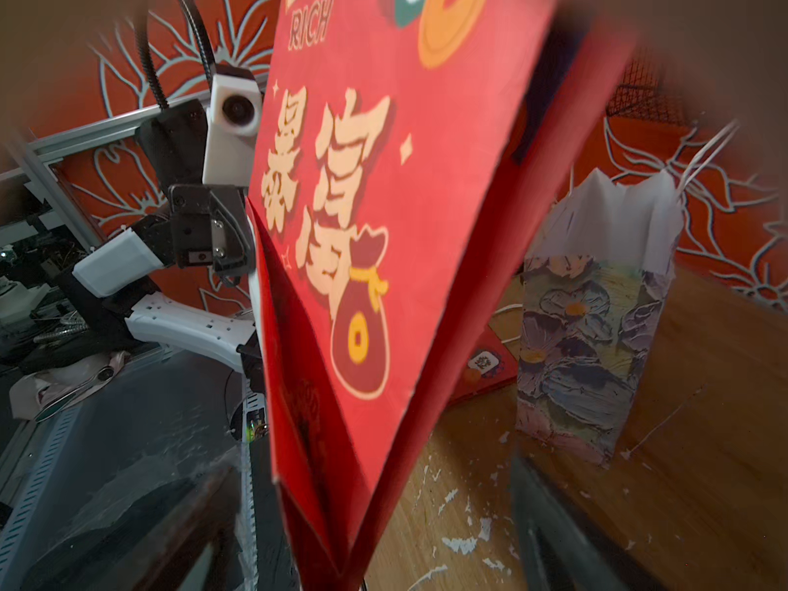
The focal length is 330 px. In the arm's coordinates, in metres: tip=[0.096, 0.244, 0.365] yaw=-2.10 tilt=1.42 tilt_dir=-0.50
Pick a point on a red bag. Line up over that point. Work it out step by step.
Red bag: pixel (389, 255)
Where the gripper would land: (376, 476)
Error right in the image ≈ 0.013 m
Error up in the image ≈ 0.021 m
Image right, in the arm's axes = (cos(yaw), sin(yaw)) = (cos(-2.10), sin(-2.10)) = (-0.505, -0.863)
Image up, in the arm's axes = (-sin(yaw), cos(yaw)) = (0.863, -0.505)
Move = error right * image right + error up * image up = 0.013 * (-0.505, -0.863) + 0.021 * (0.863, -0.505) = (0.012, -0.022) m
New position = tip + move = (0.096, 0.244) + (0.012, -0.022) = (0.108, 0.222) m
Distance to move = sqrt(0.012^2 + (-0.022)^2) = 0.025 m
Lined up before moving (within 0.02 m)? 0.025 >= 0.02, so no
